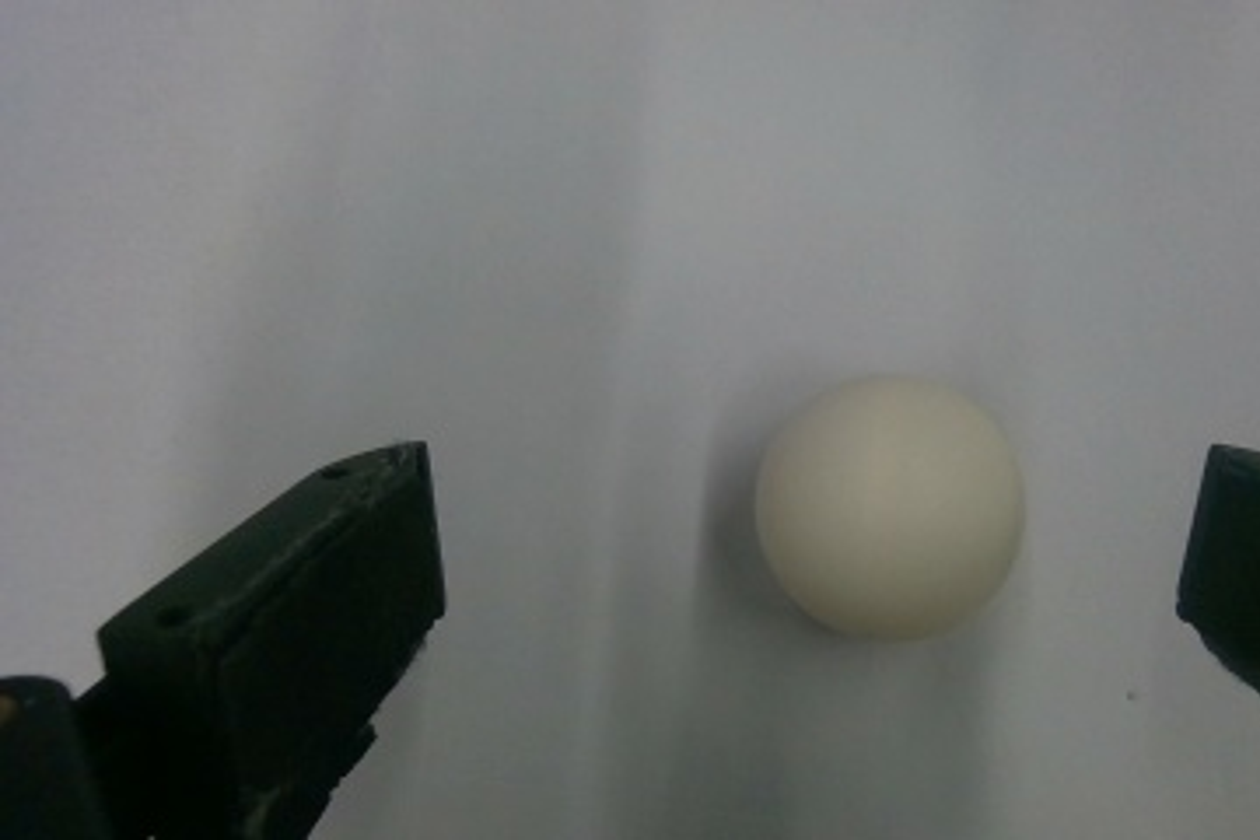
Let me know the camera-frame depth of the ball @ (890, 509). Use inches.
4.0 in.
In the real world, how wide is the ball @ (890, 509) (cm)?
3.9 cm.
